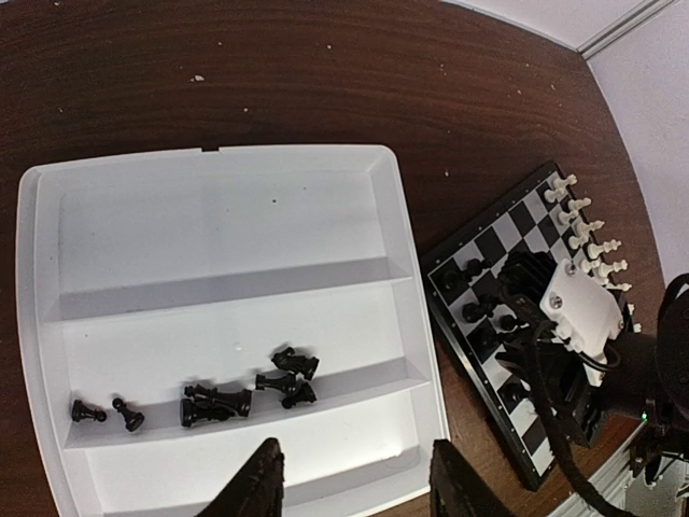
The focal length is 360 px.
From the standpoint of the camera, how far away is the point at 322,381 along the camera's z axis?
259 millimetres

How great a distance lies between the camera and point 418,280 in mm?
263

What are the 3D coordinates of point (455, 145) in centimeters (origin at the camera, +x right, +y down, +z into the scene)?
(10.8, -13.1, 35.9)

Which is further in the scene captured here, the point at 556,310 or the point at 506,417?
the point at 506,417

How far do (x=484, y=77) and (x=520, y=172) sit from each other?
5.54 inches

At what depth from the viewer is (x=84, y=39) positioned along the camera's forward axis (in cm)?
23.1

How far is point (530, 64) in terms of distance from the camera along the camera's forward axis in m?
0.469

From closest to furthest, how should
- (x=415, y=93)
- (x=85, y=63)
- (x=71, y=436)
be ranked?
(x=71, y=436)
(x=85, y=63)
(x=415, y=93)

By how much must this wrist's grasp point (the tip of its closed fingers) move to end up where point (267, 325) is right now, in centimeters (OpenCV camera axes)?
(-6.3, -1.2, 16.0)

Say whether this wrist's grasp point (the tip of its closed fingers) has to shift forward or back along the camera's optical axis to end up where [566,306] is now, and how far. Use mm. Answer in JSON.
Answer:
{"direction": "forward", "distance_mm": 87}

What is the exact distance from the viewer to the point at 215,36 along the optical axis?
0.926ft

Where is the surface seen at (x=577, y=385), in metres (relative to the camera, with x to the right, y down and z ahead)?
(0.140, 0.073, 0.190)

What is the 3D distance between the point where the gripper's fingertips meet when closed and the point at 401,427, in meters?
0.201

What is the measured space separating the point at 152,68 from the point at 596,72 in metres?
0.830

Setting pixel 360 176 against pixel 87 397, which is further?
pixel 360 176

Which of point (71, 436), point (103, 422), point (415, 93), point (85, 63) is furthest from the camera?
point (415, 93)

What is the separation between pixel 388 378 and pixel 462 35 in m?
0.451

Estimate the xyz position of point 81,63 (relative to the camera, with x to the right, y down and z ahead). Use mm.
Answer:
(-249, -188, 228)

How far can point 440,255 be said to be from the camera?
0.305 meters

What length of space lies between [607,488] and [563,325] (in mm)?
428

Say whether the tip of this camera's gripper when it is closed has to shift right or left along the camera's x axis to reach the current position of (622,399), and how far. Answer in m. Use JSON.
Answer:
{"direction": "right", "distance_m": 0.168}

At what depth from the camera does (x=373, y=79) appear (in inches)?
13.27

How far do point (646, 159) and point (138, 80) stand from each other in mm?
827

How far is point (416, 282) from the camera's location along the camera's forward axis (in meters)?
0.263

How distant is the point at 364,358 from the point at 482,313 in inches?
4.37

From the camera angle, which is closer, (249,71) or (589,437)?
(589,437)

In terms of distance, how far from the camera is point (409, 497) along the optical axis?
228mm
